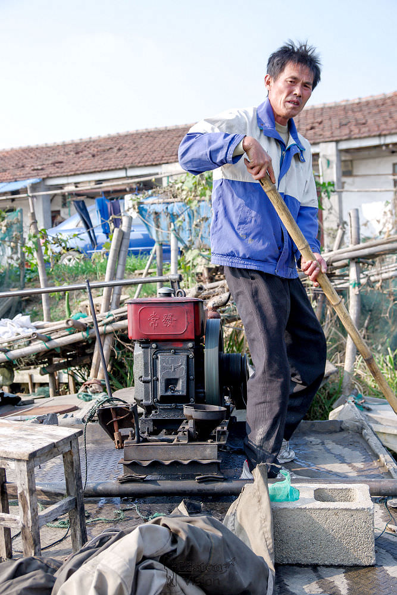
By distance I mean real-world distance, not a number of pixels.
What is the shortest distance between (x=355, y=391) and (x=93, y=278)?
6471 millimetres

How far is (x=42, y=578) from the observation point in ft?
5.15

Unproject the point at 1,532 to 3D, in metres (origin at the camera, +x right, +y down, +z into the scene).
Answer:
(-0.79, 0.95, 2.08)

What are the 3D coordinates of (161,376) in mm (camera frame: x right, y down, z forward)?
(-210, 443, 2900)

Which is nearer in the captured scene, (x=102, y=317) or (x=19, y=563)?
(x=19, y=563)

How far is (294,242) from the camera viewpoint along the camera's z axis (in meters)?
2.83

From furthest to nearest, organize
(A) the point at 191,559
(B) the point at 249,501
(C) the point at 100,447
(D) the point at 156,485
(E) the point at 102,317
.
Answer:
(E) the point at 102,317
(C) the point at 100,447
(D) the point at 156,485
(B) the point at 249,501
(A) the point at 191,559

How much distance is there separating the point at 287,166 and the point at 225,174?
0.38 m

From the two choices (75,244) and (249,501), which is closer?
(249,501)

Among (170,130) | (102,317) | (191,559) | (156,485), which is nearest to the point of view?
(191,559)

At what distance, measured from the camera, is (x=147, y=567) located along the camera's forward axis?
1477 mm

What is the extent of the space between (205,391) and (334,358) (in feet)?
9.90

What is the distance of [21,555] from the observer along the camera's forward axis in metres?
2.29

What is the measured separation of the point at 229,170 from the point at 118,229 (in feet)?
10.3

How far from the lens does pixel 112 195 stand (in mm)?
16016

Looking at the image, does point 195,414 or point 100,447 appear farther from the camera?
point 100,447

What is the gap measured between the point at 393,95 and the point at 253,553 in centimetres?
1618

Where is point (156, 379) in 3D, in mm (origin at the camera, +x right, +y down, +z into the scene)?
(-235, 462, 2916)

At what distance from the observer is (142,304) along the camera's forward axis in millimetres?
2910

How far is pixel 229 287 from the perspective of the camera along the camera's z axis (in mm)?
2896

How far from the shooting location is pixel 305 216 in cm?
315

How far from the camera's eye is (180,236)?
21.4ft

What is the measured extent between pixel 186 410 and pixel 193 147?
136 centimetres
